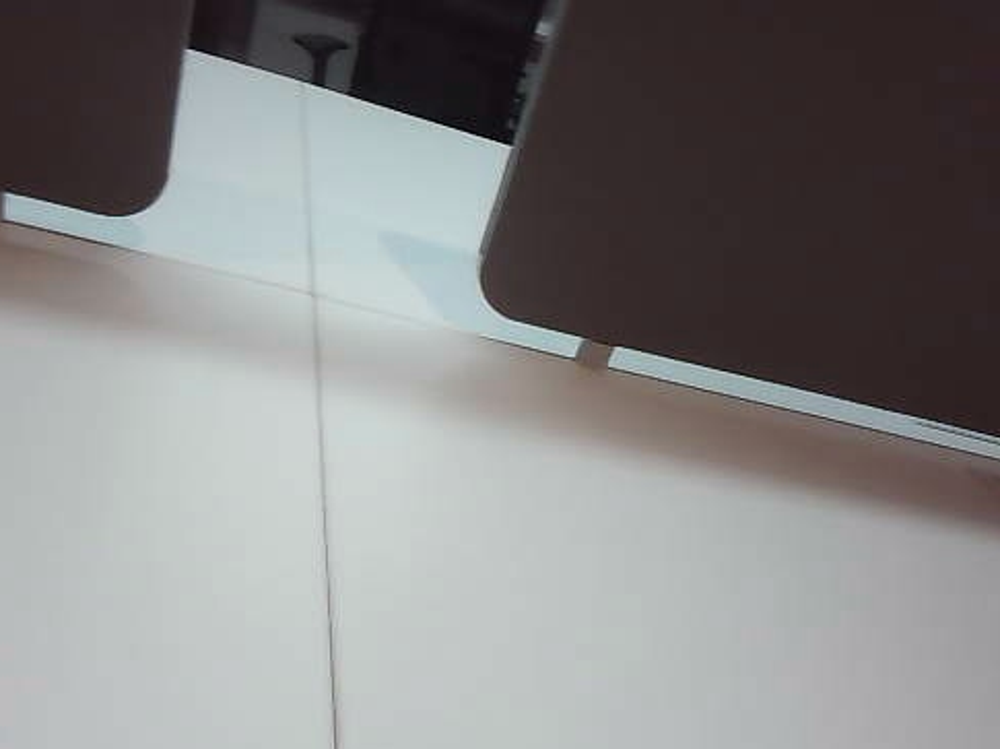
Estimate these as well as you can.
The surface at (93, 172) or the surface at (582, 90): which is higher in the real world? surface at (582, 90)
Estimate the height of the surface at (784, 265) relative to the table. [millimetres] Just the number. 102
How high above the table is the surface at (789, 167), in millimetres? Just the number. 160
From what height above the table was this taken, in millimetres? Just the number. 225
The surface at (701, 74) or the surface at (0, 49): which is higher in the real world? surface at (701, 74)
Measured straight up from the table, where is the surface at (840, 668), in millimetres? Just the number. 0
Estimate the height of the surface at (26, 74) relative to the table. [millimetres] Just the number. 92
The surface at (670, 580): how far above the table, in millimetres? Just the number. 0
